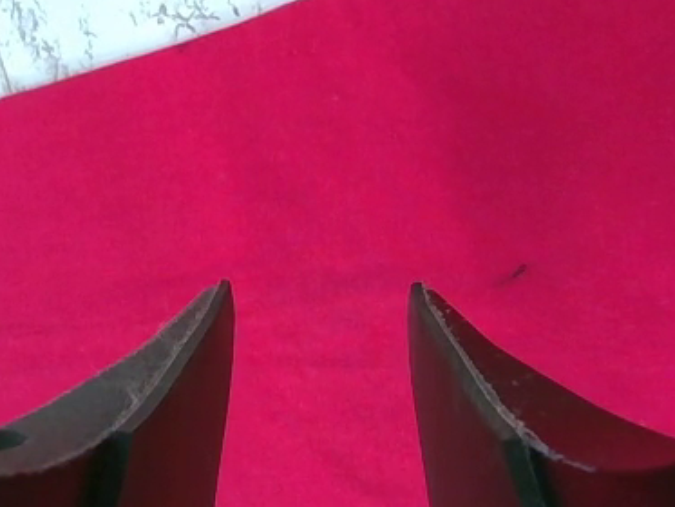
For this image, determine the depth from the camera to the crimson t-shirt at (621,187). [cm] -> 20.2 centimetres
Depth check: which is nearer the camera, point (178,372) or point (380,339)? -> point (178,372)
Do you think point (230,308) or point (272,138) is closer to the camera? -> point (230,308)
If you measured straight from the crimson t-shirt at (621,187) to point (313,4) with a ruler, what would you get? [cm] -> 11.1 centimetres
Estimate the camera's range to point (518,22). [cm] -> 20.5 centimetres
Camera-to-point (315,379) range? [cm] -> 24.6 centimetres
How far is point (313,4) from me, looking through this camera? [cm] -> 22.6 centimetres
